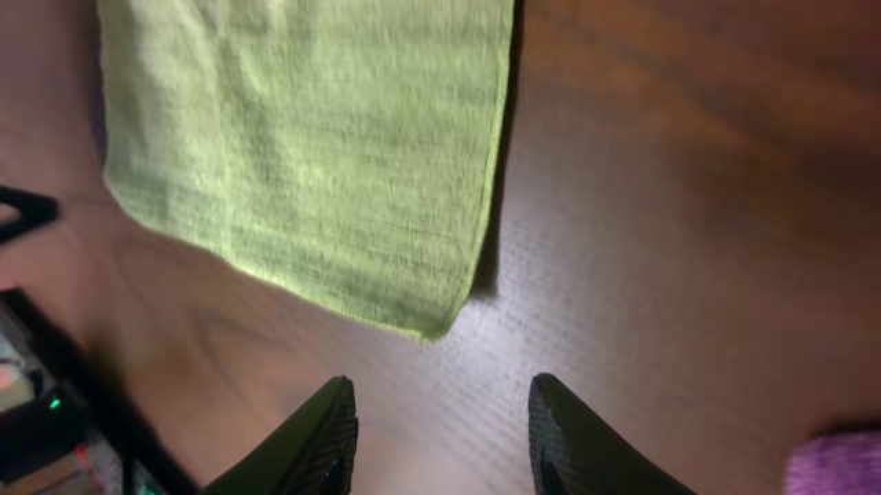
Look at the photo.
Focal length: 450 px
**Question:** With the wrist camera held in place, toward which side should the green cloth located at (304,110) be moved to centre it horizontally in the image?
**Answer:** Right

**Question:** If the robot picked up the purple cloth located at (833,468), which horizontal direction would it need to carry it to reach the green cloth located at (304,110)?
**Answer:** Left

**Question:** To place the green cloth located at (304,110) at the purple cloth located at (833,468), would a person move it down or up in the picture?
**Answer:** Down

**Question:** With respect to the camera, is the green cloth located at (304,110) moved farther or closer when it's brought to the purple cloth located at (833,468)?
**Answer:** Closer

